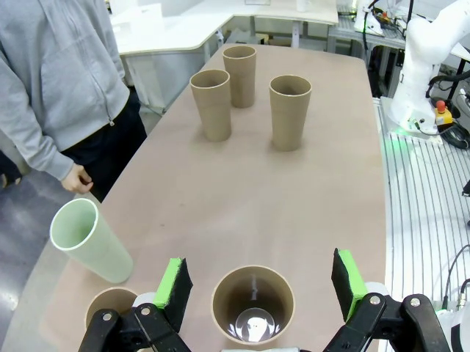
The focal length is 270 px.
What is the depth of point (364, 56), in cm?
171.8
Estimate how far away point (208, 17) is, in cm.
144.7
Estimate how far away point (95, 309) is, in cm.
25.2
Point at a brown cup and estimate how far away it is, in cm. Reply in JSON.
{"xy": [284, 117], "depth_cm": 52.2}
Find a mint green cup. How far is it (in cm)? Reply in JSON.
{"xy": [103, 259], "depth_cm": 35.6}
